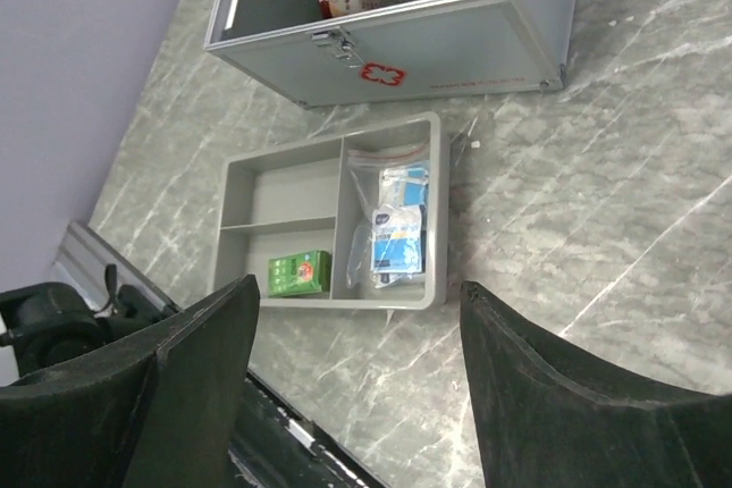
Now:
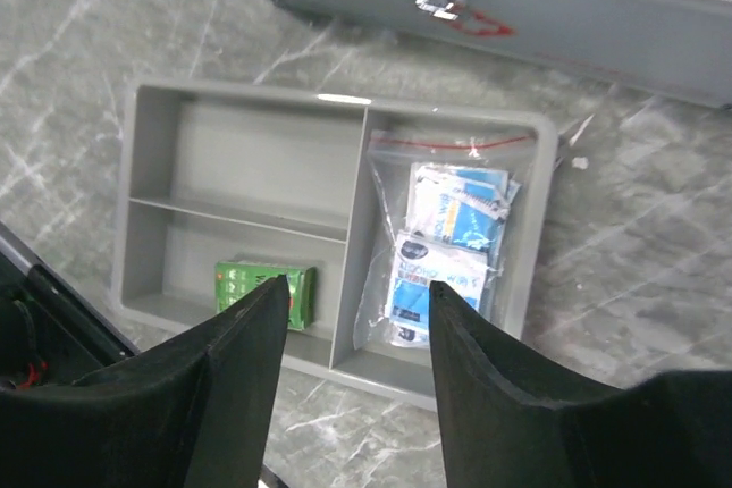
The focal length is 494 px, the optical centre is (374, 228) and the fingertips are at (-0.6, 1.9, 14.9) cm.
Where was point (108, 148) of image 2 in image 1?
[214, 215]
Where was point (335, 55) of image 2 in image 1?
[336, 126]
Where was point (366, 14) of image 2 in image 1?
[346, 95]
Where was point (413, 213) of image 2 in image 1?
[382, 198]
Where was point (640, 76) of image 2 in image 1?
[487, 80]
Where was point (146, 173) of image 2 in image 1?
[232, 214]
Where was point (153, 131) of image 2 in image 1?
[237, 191]
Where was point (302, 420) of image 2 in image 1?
[327, 368]
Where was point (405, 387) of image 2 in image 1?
[391, 320]
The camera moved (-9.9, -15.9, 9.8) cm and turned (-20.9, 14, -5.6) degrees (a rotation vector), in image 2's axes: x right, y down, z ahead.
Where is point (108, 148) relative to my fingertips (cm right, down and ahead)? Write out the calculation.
In image 1: (214, 215)
Lens distortion: small
With the camera's turn undone = (214, 215) rotated by (20.9, -14, 5.6) degrees = (54, -18)
Parallax in y = -18 - 148 = -166 px
Pixels from centre = -18 - 228 = -246 px
Depth = (focal length · move down - pixels from centre · move ahead) / parallax = (494 · (-15.9) - (-246) · 9.8) / (-166) = (-7854.6 - (-2410.8)) / (-166) = -5443.8 / (-166) = 32.8 cm
Right of the camera ≈ -17.8 cm
Down from the camera ≈ -5.4 cm
Offset = (right, down, depth) - fingertips = (-17.8, -5.4, 32.8) - (-0.6, 1.9, 14.9) = (-17.2, -7.3, 17.9) cm
If I closed now, would that point be between the fingertips? no
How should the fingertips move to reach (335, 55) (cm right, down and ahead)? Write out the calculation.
In image 1: (336, 126)
Lens distortion: small
With the camera's turn undone = (336, 126) rotated by (20.9, -14, 5.6) degrees = (214, -111)
Parallax in y = -111 - 55 = -166 px
Pixels from centre = -111 - 228 = -339 px
Depth = (focal length · move down - pixels from centre · move ahead) / parallax = (494 · (-15.9) - (-339) · 9.8) / (-166) = (-7854.6 - (-3322.2)) / (-166) = -4532.4 / (-166) = 27.3 cm
Right of the camera = (x - centre x) · depth / focal length = (335 - 374) · 27.3 / 494 = -2.2 cm
Down from the camera = (y - centre y) · depth / focal length = (55 - 228) · 27.3 / 494 = -9.6 cm
Offset = (right, down, depth) - fingertips = (-2.2, -9.6, 27.3) - (-0.6, 1.9, 14.9) = (-1.6, -11.5, 12.4) cm
If I closed now, would that point be between the fingertips? no
